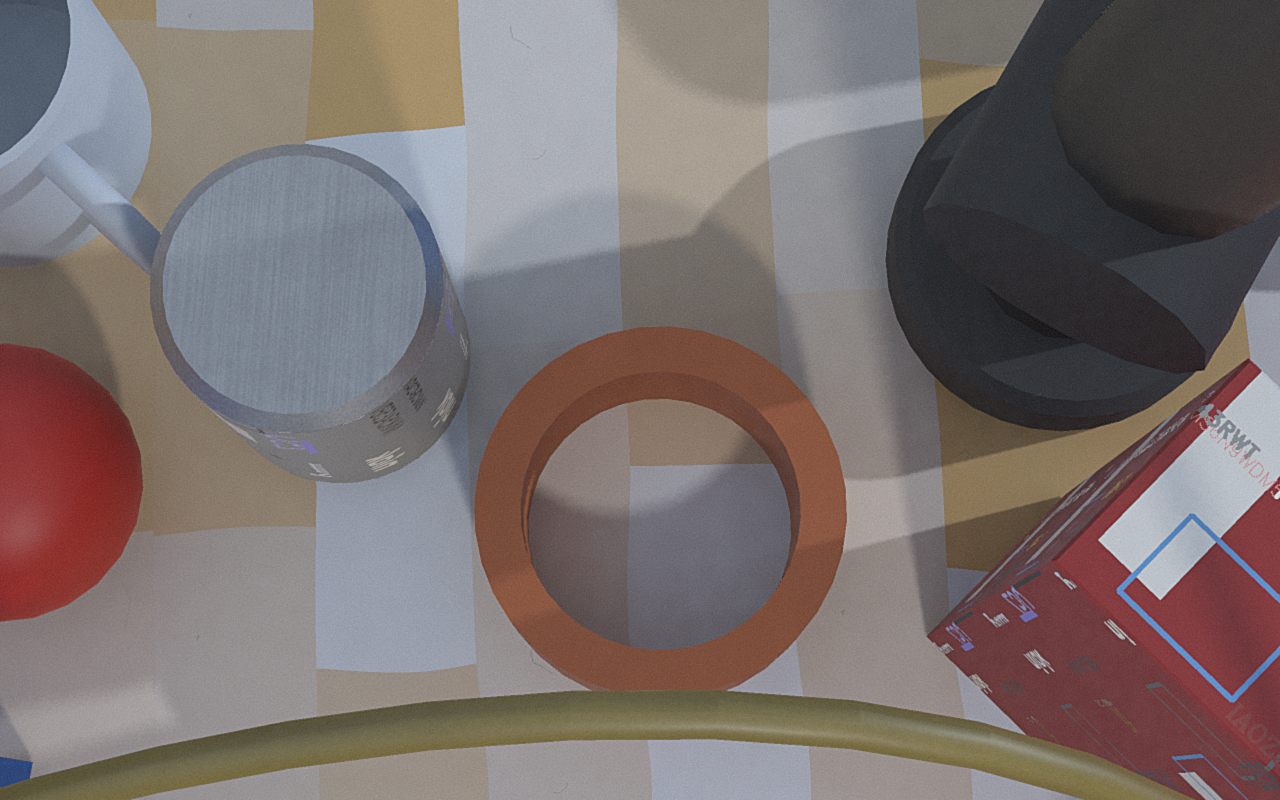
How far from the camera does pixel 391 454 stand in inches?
27.99

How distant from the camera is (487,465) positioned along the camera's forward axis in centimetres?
69.6

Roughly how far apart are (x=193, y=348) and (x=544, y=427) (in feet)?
0.35

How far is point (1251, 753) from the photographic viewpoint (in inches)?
19.82

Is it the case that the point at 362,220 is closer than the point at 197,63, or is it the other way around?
the point at 362,220

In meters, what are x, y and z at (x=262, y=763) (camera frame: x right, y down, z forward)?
(-0.054, 0.052, 0.365)

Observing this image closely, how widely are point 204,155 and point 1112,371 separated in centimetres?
27.2

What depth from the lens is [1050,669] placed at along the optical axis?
61.1 cm

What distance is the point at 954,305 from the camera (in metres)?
0.72

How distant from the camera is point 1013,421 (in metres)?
0.74

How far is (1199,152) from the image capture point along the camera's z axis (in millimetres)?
514

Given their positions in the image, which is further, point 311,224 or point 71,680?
point 71,680

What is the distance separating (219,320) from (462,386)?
109mm

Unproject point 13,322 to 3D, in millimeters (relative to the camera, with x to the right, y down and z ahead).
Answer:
(-184, -23, 752)

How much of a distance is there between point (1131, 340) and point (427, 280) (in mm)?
174

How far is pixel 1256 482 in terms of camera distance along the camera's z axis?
51.1 centimetres

